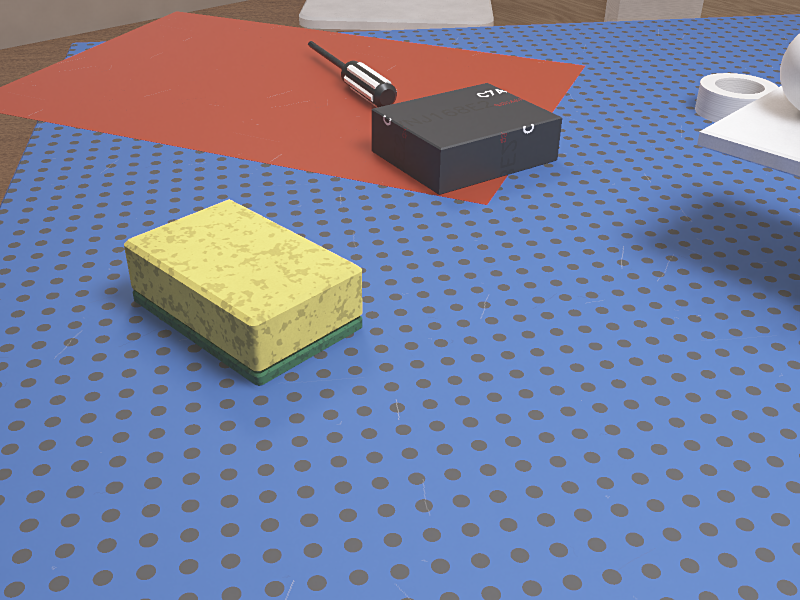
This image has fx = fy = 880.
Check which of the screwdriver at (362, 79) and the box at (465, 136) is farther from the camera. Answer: the screwdriver
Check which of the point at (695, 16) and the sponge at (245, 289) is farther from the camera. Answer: the point at (695, 16)
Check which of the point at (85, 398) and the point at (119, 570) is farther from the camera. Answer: the point at (85, 398)
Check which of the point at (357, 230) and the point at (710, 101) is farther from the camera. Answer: the point at (710, 101)
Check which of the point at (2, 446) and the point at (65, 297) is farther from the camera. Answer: the point at (65, 297)
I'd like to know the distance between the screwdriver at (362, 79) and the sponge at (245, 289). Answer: approx. 29.4 cm
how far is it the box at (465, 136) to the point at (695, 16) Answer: approx. 264.0 cm
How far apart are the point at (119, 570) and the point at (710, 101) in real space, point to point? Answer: approx. 47.5 cm
